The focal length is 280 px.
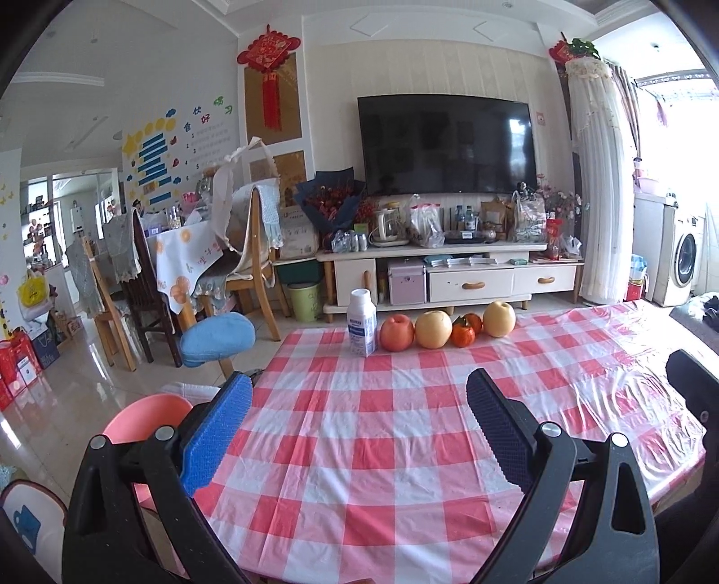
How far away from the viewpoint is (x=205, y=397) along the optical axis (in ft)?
1.464

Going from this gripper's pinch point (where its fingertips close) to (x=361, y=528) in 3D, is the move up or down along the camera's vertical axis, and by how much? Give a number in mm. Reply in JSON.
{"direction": "down", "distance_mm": 219}

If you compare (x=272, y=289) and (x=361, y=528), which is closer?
(x=361, y=528)

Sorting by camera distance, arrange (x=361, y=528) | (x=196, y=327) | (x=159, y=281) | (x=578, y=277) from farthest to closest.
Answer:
(x=578, y=277) → (x=159, y=281) → (x=196, y=327) → (x=361, y=528)

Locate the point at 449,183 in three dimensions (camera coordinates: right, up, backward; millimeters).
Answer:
(569, 736, -1634)

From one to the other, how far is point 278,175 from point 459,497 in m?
1.911

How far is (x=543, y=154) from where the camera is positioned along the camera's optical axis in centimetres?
150.3

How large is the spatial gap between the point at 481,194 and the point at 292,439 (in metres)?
1.818

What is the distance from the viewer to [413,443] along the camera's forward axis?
0.342m

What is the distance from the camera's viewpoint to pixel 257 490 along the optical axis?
27.2 centimetres

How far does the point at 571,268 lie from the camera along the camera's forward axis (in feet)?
4.871

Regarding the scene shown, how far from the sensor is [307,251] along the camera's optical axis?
1707mm

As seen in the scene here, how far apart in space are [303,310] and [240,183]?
1.026 meters

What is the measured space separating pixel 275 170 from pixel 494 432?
6.205ft

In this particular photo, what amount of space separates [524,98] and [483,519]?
91.45 inches

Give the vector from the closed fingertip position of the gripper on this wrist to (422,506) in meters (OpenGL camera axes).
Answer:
(0.070, -0.205, -0.114)

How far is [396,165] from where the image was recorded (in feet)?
5.302

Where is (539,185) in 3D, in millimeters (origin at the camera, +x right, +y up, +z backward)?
(1283, 806, -1577)

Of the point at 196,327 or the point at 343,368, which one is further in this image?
the point at 196,327

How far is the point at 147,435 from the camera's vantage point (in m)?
0.340

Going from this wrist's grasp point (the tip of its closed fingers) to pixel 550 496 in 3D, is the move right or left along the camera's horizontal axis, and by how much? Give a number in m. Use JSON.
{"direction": "right", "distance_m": 0.044}

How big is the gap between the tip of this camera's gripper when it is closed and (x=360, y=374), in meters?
0.397

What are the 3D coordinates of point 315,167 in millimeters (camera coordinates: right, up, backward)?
(-311, 867, -1699)

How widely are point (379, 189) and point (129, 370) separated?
6.740 feet

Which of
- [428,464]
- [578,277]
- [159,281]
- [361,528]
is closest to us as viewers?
[361,528]

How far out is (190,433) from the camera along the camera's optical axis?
0.065 m

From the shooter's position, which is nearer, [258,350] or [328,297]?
[258,350]
